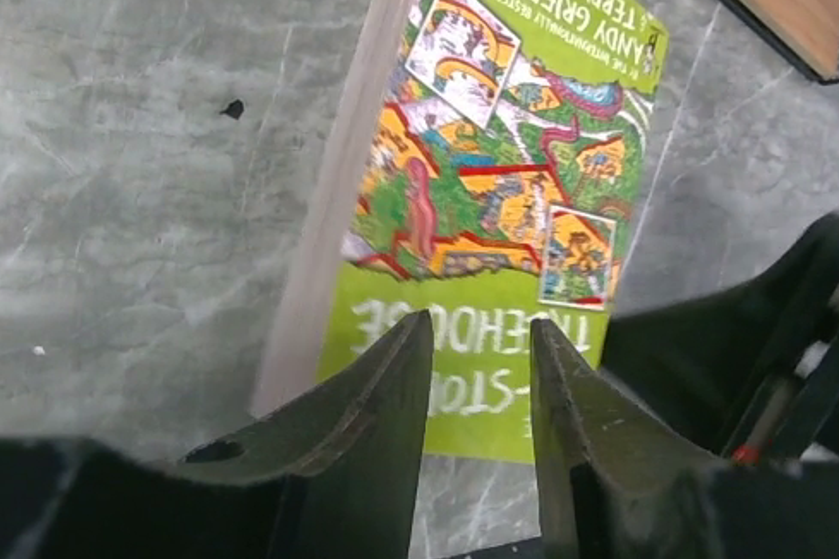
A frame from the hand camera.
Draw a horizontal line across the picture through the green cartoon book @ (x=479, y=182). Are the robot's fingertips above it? No.
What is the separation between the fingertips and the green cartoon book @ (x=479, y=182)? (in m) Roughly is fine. 0.10 metres.
